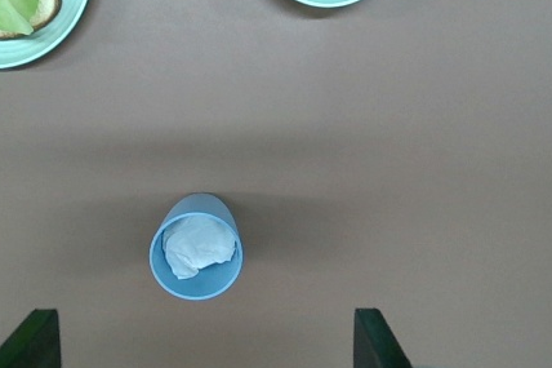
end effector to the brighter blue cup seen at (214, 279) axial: 0.282 meters
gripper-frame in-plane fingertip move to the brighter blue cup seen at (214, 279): left 0.013 meters, then down 0.098 meters
